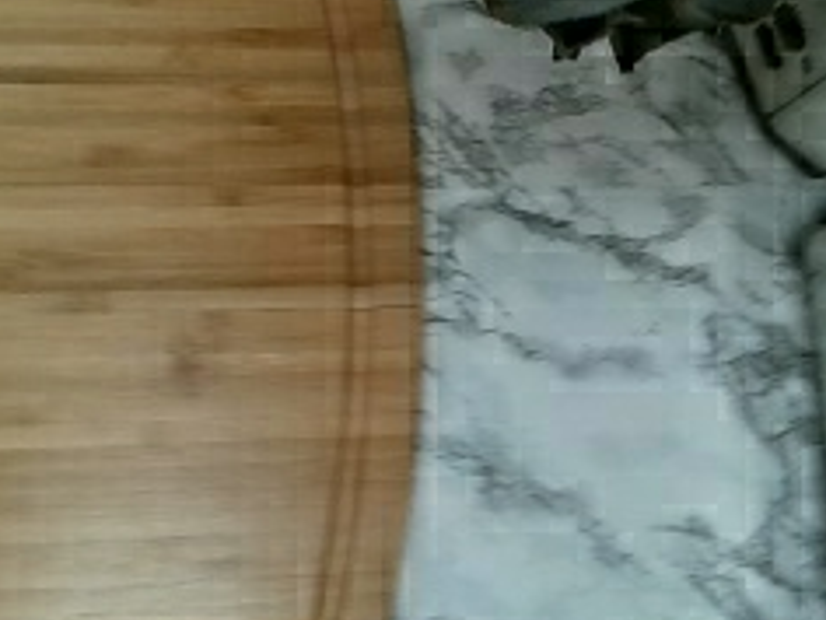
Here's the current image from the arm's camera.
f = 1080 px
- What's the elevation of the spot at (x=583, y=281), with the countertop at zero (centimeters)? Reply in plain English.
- Its height is 0.0cm.
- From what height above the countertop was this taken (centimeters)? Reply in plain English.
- The camera is at 38.7cm.
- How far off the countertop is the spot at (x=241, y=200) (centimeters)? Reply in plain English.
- Its height is 1.9cm.
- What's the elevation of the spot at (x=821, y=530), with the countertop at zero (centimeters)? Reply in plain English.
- Its height is 0.0cm.
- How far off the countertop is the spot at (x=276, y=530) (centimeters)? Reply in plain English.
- It's 1.9cm up.
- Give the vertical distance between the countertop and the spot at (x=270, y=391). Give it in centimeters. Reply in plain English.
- Its height is 1.8cm.
